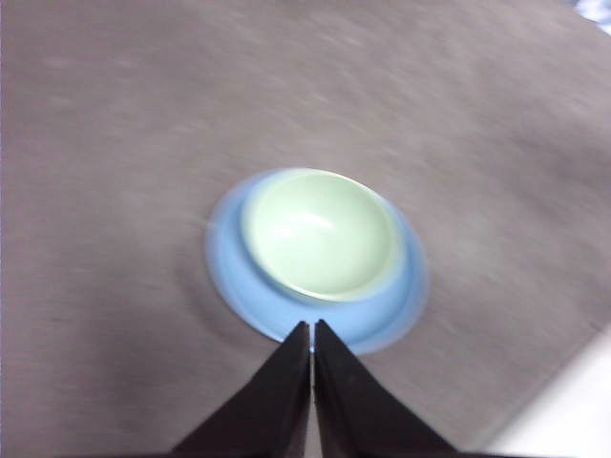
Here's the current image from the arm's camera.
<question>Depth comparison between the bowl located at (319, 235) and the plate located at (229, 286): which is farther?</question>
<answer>That's the bowl.</answer>
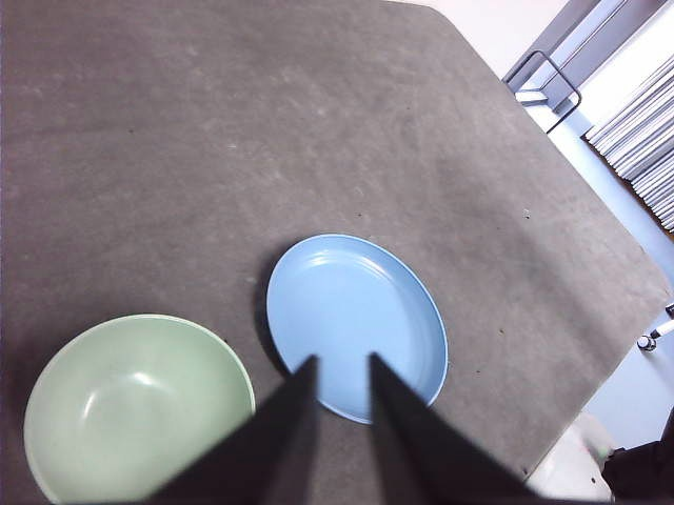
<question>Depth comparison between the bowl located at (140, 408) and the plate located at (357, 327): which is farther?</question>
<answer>That's the plate.</answer>
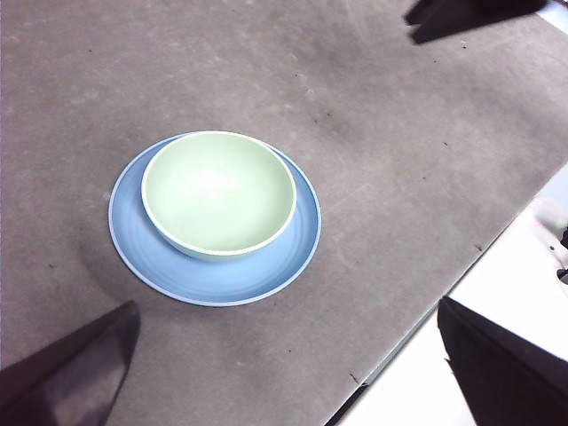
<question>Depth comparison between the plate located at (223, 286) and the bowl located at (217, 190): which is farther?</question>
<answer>That's the bowl.</answer>
